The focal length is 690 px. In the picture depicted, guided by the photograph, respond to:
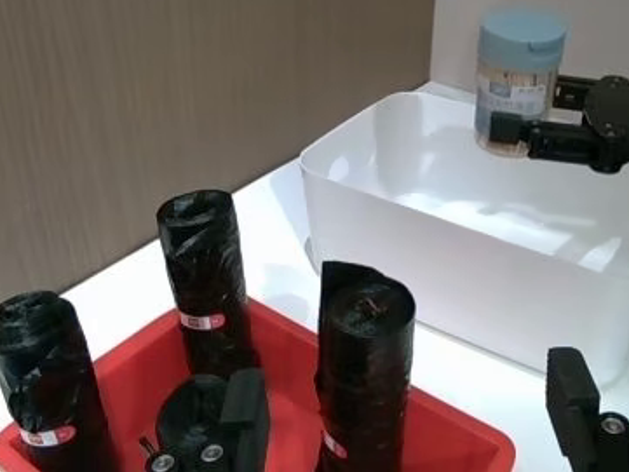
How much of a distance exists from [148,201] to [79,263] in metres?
0.08

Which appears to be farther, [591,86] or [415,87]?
[415,87]

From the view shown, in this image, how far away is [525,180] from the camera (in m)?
0.65

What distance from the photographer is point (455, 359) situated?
538 millimetres

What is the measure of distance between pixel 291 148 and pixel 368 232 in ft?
0.92

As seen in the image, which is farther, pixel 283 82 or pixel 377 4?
pixel 377 4

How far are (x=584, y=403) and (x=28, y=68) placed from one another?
475 mm

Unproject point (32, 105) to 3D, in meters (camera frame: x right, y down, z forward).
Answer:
(-0.211, -0.099, 0.526)

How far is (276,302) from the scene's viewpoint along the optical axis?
23.61 inches

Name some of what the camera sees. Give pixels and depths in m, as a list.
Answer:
- white box (412, 237): 0.518 m

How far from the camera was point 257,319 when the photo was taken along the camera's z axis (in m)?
0.48

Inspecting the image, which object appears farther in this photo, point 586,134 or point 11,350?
point 586,134

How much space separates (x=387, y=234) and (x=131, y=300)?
0.759 ft

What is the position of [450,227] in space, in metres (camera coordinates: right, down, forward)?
(0.097, -0.006, 0.484)

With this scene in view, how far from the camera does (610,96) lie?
401 mm

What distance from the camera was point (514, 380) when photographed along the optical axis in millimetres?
516

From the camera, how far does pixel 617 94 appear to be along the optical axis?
1.321 ft

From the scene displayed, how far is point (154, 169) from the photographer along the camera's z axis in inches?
25.51
